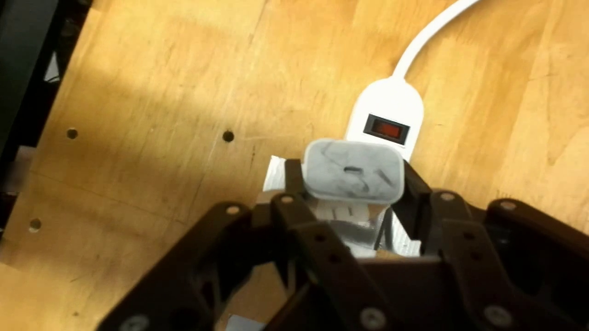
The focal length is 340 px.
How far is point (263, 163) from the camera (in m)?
0.279
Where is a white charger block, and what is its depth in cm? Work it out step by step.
Pixel: (352, 169)
Edge pixels: (302, 167), (403, 176)
Size in pixels = √((403 - 302)² + (176 - 167)²) = 101 px
Real size ≈ 4.2 cm
Depth = focal length × real size / size in pixels = 340 × 4.2 / 101 = 14.1 cm
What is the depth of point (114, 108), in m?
0.284
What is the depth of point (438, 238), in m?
0.111
